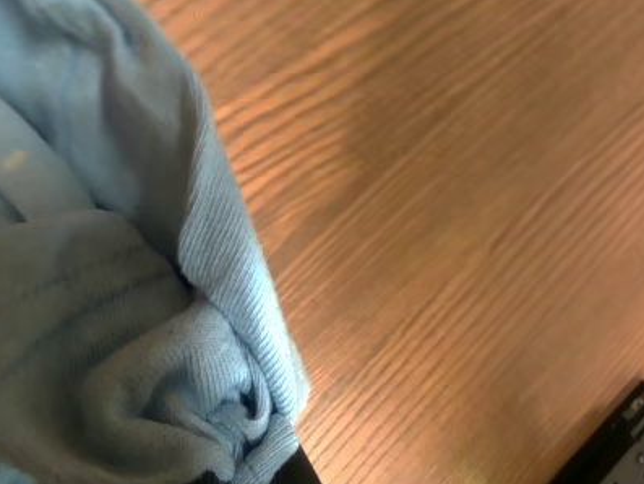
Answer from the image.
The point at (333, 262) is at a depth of 0.29 m.
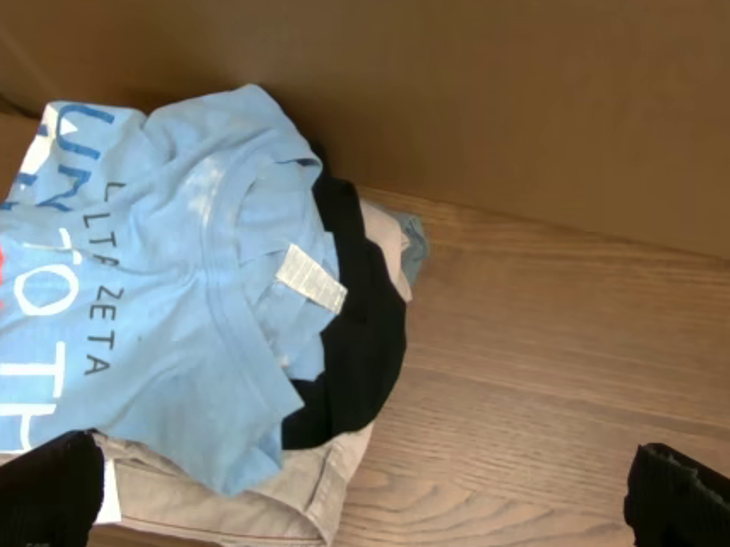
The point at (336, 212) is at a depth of 0.40 m.
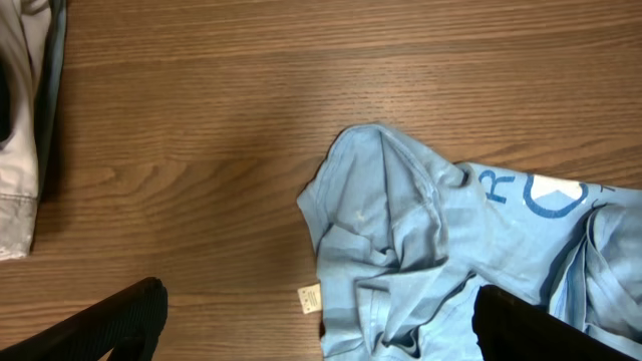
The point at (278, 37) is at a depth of 0.28 m.
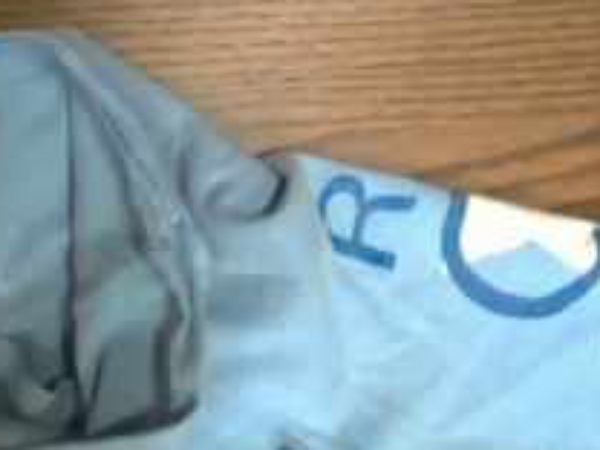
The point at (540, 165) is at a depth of 0.34 m.
